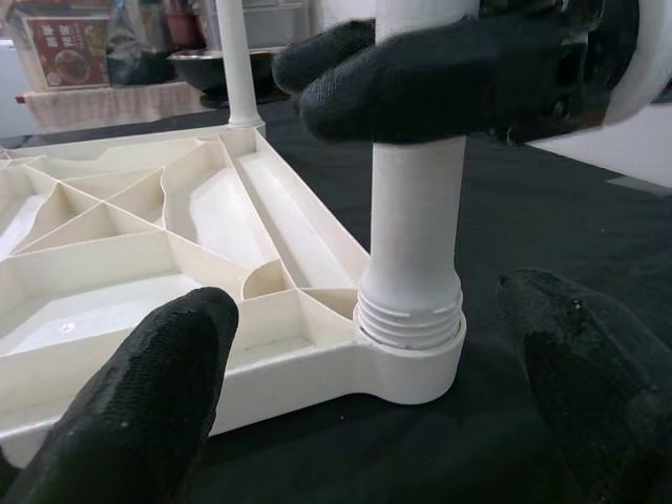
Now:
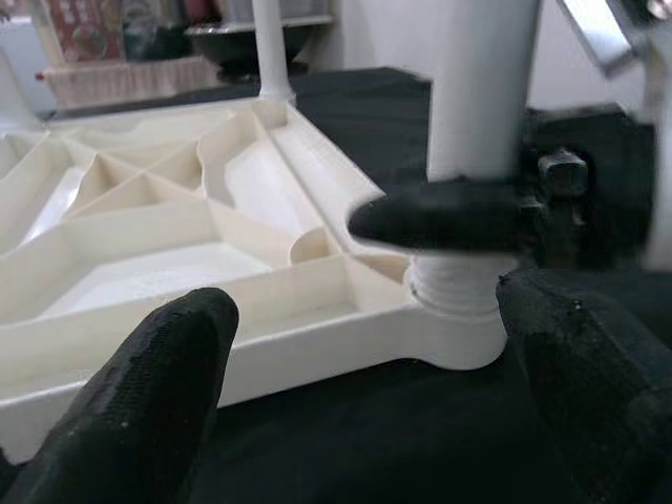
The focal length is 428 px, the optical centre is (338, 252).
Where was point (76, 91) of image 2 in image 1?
[57, 115]
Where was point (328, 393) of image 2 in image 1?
[270, 437]
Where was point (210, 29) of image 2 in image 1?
[194, 56]
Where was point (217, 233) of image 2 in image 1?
[175, 265]
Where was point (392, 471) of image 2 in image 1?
out of view
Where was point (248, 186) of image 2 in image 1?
[213, 215]
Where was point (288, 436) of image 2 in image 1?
[223, 486]
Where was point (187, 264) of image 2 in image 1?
[142, 297]
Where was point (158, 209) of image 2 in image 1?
[114, 241]
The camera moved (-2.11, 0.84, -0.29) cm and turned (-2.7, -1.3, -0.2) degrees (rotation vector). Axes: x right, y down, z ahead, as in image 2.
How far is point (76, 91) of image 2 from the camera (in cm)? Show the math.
Match in image 1: (57, 115)
Lens distortion: small
Corrected for the turn = (57, 115) rotated by (2.7, 1.3, 0.2) degrees = (67, 94)
Parallax in x = 67 - 76 = -9 px, too small to triangulate
Estimated depth ≈ 112.3 cm
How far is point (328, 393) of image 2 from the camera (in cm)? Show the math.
Match in image 1: (270, 437)
Lens distortion: small
Corrected for the turn = (270, 437) rotated by (2.7, 1.3, 0.2) degrees = (281, 413)
Parallax in x = 281 - 328 = -47 px
Pixels from centre = 281 - 338 = -57 px
Depth = (focal length × move right - pixels from centre × move ahead) / parallax = (428 × (-2.11) - (-57) × (-0.29)) / (-47) = (-903.08 - 16.53) / (-47) = -919.61 / (-47) = 19.6 cm
